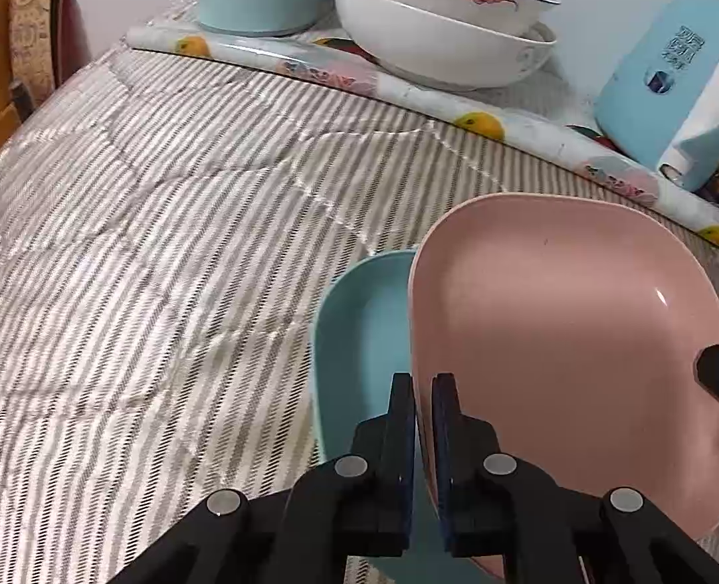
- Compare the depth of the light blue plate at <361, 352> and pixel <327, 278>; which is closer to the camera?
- the light blue plate at <361, 352>
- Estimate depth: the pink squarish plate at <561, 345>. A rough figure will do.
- 150 mm
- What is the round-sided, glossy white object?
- It is a white bowl.
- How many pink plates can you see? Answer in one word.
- One
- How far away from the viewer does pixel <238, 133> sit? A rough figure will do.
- 251 mm
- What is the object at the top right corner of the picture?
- It is a light blue bottle or container with a printed square code on it.
